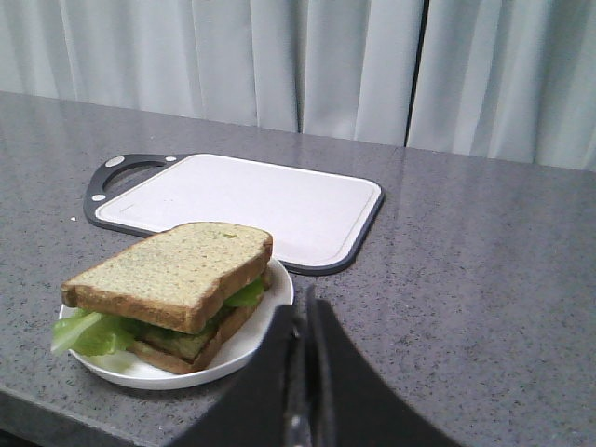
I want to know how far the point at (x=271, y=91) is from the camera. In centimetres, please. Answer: 83.4 centimetres
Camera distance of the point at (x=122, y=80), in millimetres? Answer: 950 millimetres
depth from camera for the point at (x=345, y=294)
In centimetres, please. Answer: 41.9 centimetres
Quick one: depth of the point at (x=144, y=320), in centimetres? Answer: 29.8 centimetres
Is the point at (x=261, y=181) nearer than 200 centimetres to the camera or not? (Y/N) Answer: Y
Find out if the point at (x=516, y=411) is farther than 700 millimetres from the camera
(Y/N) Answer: N
